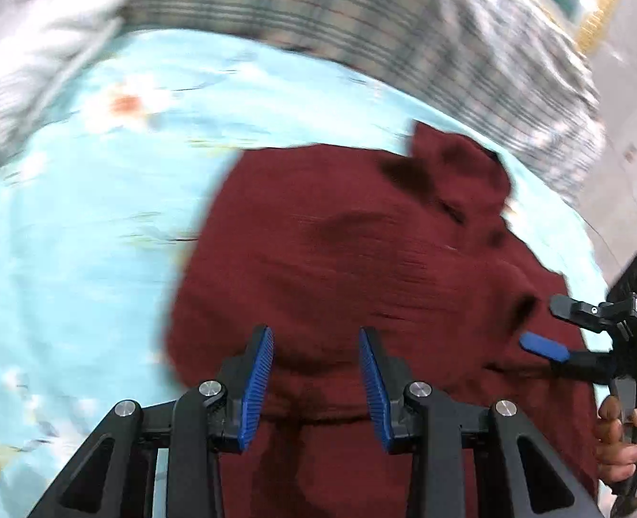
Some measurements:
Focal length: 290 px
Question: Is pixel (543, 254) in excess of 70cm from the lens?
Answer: No.

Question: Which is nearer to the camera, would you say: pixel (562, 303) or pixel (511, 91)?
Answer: Pixel (562, 303).

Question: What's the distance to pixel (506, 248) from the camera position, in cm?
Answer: 35.2cm.

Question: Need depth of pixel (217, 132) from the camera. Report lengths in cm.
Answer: 25.7cm.

